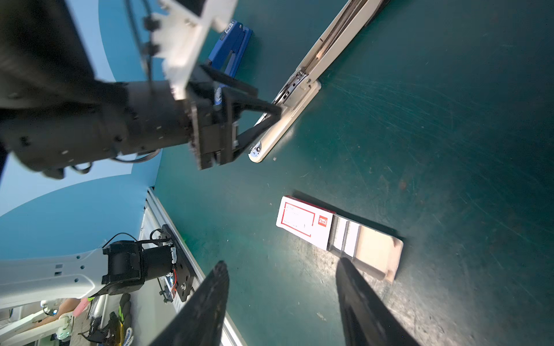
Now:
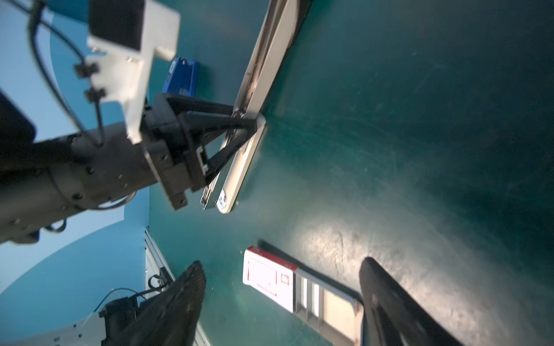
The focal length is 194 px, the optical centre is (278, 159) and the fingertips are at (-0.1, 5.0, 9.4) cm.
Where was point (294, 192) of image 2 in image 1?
[342, 146]
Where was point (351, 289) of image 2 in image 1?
[389, 228]
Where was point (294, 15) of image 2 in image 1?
[377, 4]
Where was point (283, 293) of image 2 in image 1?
[318, 233]
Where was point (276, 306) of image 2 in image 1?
[308, 246]
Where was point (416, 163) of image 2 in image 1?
[473, 121]
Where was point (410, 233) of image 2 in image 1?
[458, 179]
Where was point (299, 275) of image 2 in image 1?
[338, 217]
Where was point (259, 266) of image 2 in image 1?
[296, 210]
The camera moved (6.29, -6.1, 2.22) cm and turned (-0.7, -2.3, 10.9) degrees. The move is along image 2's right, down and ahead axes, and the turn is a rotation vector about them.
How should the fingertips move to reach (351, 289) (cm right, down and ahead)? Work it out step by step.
Match in image 1: (389, 228)
Lens distortion: small
With the camera's turn undone = (389, 228) rotated by (0.7, 2.3, -10.9) degrees = (410, 204)
Parallax in y = 204 − 289 = -85 px
Pixels from centre = 204 − 159 = 45 px
Depth = (focal length × move down − pixels from centre × move ahead) ÷ parallax = (194 × (-6.1) − 45 × 2.22) ÷ (-85) = (-1183.4 − 99.9) ÷ (-85) = -1283.3 ÷ (-85) = 15.1 cm
Right of the camera ≈ 5.7 cm
Down from the camera ≈ 9.5 cm
From the fingertips = (right, down, depth) − fingertips = (5.7, 9.5, 15.1) − (-0.1, 5.0, 9.4) = (5.8, 4.5, 5.7) cm
Would the fingertips close on that exact spot? no
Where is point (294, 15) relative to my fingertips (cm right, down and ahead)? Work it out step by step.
Match in image 1: (377, 4)
Lens distortion: small
With the camera's turn undone = (377, 4) rotated by (0.7, 2.3, -10.9) degrees = (356, -20)
Parallax in x = 356 − 294 = 62 px
Pixels from centre = 356 − 278 = 78 px
Depth = (focal length × move right − pixels from centre × move ahead) ÷ parallax = (194 × 6.29 − 78 × 2.22) ÷ 62 = (1220.26 − 173.16) ÷ 62 = 1047.1 ÷ 62 = 16.9 cm
Right of the camera ≈ 1.4 cm
Down from the camera ≈ -11.7 cm
From the fingertips = (right, down, depth) − fingertips = (1.4, -11.7, 16.9) − (-0.1, 5.0, 9.4) = (1.5, -16.7, 7.5) cm
Would the fingertips close on that exact spot? no
